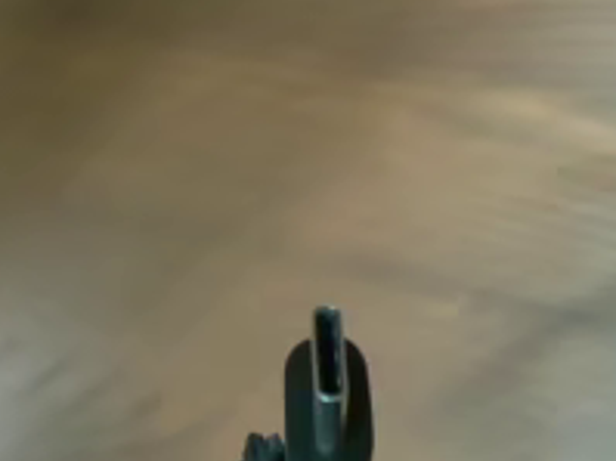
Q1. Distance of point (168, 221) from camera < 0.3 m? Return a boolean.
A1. False

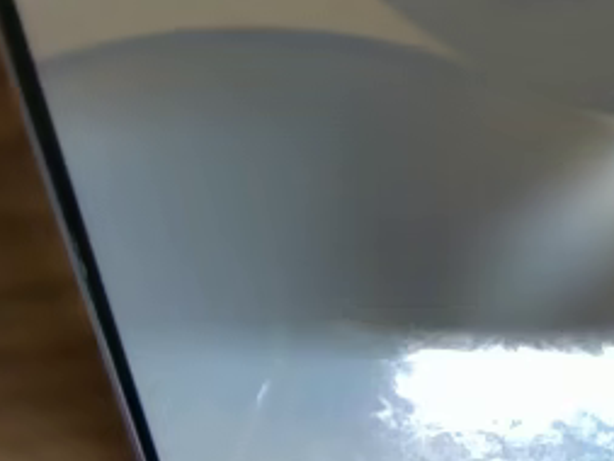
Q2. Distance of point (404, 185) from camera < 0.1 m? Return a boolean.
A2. True

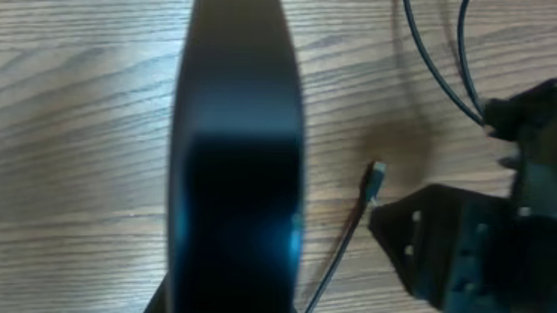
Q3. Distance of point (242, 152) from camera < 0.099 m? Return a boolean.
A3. True

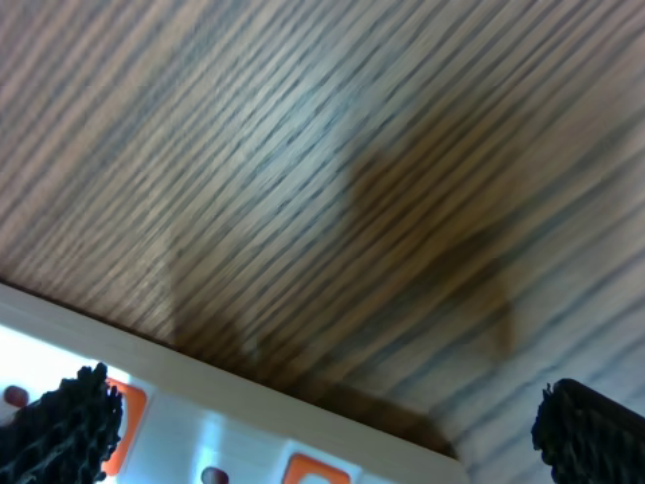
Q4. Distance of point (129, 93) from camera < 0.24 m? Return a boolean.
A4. True

